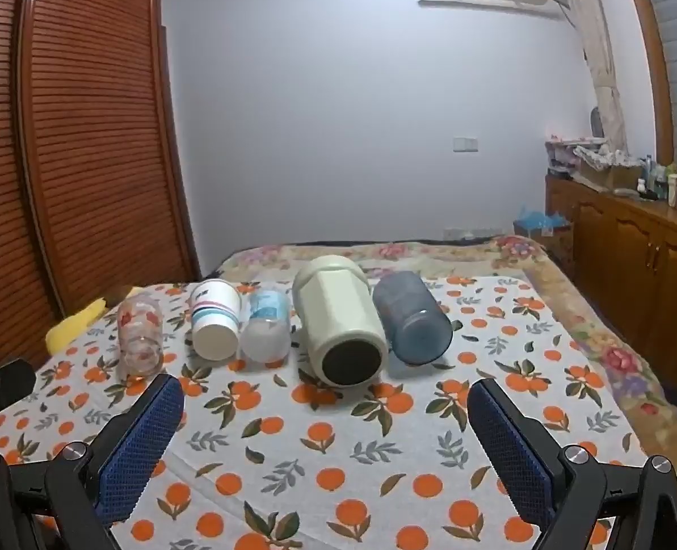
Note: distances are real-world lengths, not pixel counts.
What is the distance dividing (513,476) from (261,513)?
191 mm

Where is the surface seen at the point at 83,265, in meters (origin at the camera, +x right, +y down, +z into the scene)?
(-0.753, -0.031, 0.837)

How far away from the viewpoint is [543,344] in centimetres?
34.1

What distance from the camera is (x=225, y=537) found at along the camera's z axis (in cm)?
17.4

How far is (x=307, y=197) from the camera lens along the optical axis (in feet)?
7.540

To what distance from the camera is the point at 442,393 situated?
0.980 ft

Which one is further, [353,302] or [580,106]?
[580,106]

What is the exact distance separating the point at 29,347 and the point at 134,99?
3.113 ft

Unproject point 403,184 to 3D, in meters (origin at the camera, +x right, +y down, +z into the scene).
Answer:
(0.424, -0.588, 2.206)

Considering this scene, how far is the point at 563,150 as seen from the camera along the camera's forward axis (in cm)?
175.5

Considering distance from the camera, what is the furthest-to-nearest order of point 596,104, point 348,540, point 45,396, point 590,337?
point 596,104 > point 590,337 > point 45,396 > point 348,540

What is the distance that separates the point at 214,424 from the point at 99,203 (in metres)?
0.971

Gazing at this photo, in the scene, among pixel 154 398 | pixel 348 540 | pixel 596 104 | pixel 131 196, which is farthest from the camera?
pixel 596 104

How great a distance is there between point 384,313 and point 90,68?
3.887ft

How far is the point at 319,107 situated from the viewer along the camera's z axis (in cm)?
206.8

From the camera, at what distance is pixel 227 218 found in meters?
2.407

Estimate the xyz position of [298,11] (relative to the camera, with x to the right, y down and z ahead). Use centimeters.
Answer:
(-24.4, -174.0, 182.0)

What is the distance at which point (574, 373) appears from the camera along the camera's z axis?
0.286 meters

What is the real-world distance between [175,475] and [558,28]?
290.5 cm

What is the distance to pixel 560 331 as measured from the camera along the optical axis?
0.357 meters

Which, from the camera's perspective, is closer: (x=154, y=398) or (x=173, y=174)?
(x=154, y=398)

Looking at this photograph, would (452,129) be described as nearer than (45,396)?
No

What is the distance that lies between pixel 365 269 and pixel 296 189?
118.1cm
